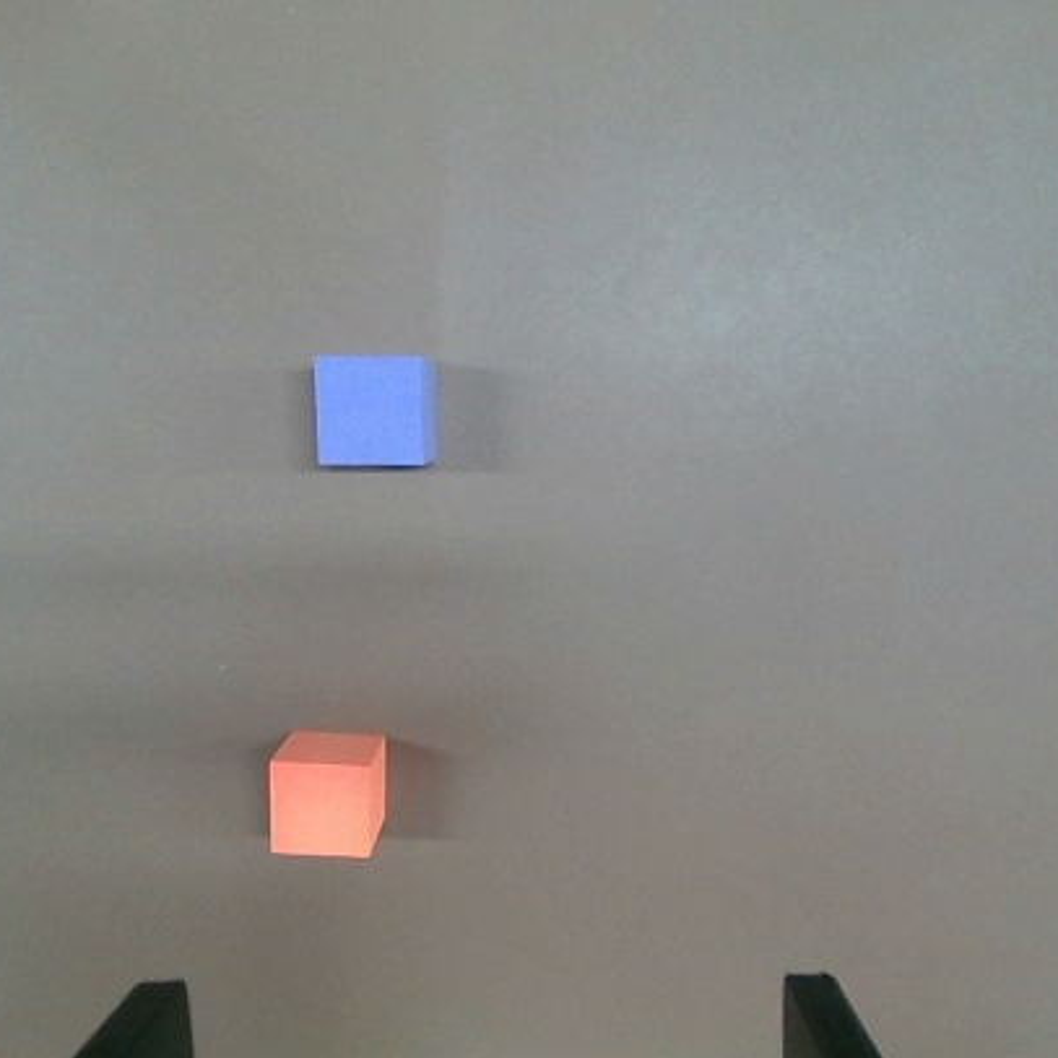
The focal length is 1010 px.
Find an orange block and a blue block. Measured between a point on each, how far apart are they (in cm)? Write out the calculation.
Orange block: pixel (326, 778), depth: about 60.9 cm
Blue block: pixel (378, 401), depth: about 56.0 cm
Gap in the image plane: about 22.1 cm
Depth gap = 60.9 - 56.0 = 4.9 cm
Straight-line distance = sqrt(gap in the image plane^2 + depth gap^2) = sqrt(22.1^2 + 4.9^2) = 22.6 cm
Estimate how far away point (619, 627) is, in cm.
64.5
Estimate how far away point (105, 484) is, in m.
0.63
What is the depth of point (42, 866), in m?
0.69
